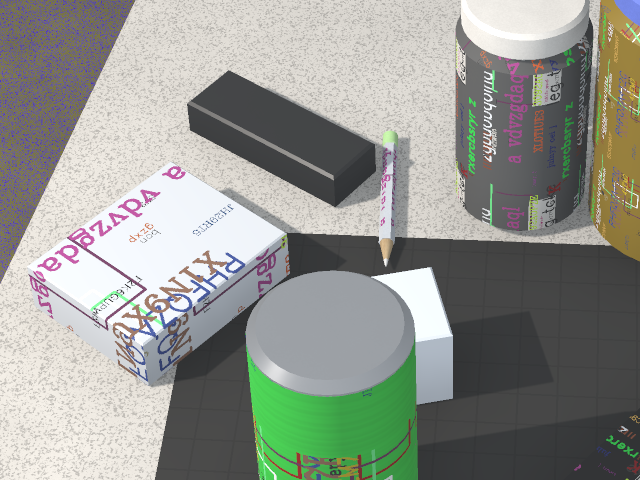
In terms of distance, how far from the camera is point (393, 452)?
86.1 centimetres

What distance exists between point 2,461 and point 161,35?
298 millimetres

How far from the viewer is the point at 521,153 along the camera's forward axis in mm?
1006

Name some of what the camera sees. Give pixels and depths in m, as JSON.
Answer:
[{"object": "block", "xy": [282, 138], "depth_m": 1.073}, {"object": "pencil", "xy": [388, 194], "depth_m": 1.060}]

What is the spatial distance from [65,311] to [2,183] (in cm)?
102.0

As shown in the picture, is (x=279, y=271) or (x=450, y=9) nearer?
(x=279, y=271)

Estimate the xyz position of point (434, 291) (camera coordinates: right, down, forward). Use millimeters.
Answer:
(51, 23, 963)

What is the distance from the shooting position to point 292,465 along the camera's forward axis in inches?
33.83

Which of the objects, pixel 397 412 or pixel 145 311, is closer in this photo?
pixel 397 412

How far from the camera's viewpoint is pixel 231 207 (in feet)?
3.37

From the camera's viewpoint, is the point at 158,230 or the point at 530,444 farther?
the point at 158,230

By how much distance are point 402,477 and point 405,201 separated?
0.726 ft

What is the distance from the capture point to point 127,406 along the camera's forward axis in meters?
0.98

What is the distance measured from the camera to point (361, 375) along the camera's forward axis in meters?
0.82

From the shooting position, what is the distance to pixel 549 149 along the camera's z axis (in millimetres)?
1007

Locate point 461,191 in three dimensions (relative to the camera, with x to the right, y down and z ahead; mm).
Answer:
(68, -23, 1050)

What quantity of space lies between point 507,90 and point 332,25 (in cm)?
20.7

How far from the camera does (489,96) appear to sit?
98.8cm
